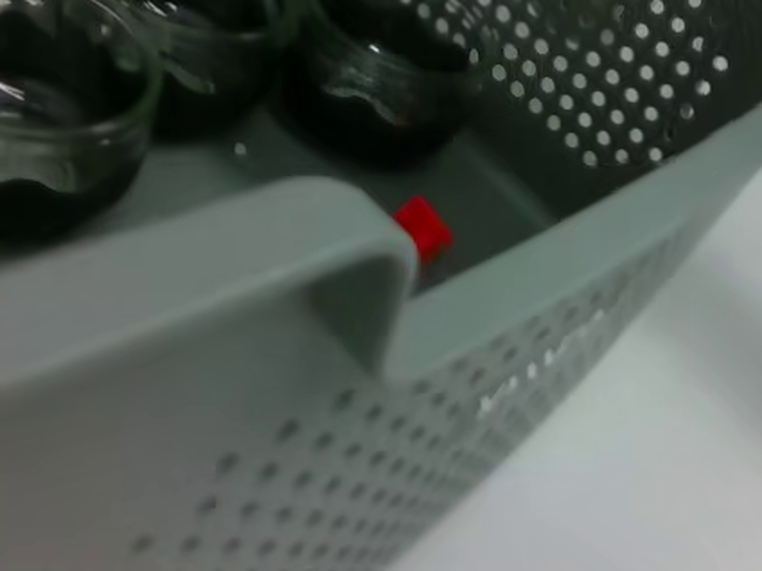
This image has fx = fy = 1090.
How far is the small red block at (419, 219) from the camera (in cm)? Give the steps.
Real size ≈ 2.2 cm
Edge pixels: (408, 199), (439, 253)
Size in pixels = √((439 − 408)² + (253 − 199)²) = 62 px
Depth = focal length × real size / size in pixels = 1090 × 2.2 / 62 = 38.7 cm
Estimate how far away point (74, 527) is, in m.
0.114
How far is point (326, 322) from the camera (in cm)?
12.0
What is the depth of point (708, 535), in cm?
35.5
